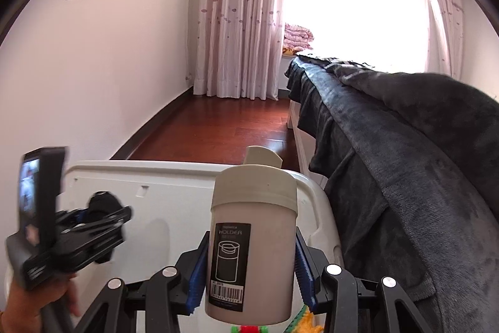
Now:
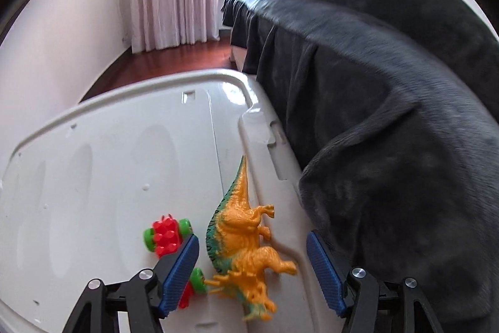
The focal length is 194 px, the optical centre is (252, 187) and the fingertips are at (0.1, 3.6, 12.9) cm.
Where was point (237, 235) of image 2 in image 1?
out of view
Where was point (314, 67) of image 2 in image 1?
[381, 220]
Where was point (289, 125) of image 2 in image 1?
[348, 253]
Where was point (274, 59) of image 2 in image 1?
[344, 179]
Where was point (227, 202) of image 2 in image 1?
[299, 321]
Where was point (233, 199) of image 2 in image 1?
[304, 319]
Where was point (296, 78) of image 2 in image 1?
[364, 224]
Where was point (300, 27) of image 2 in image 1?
[378, 172]
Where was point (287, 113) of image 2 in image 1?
[349, 245]
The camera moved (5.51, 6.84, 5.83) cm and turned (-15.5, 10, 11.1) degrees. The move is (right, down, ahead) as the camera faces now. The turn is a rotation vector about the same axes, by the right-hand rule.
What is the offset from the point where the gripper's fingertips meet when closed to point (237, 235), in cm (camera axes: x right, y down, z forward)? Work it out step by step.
Match in image 1: out of view, so can't triangulate
Depth by eye ≈ 11.8 cm
Right of the camera = (x - centre x) * depth / focal length = (237 - 252) * 11.8 / 194 = -0.9 cm
Down from the camera = (y - centre y) * depth / focal length = (235 - 187) * 11.8 / 194 = 2.9 cm
Offset = (right, down, depth) - fingertips = (-0.9, 2.9, 11.8) - (0.1, 3.6, 12.9) = (-1.0, -0.7, -1.1) cm
Between the fingers? yes
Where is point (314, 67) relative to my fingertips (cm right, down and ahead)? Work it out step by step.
Match in image 1: (381, 220)
Lens distortion: too large to triangulate
Depth by eye ≈ 14.1 cm
Right of the camera ≈ 5.5 cm
Down from the camera ≈ -10.5 cm
Offset = (right, down, depth) - fingertips = (5.5, -10.5, 14.1) - (0.1, 3.6, 12.9) = (5.4, -14.1, 1.2) cm
Between the fingers? no
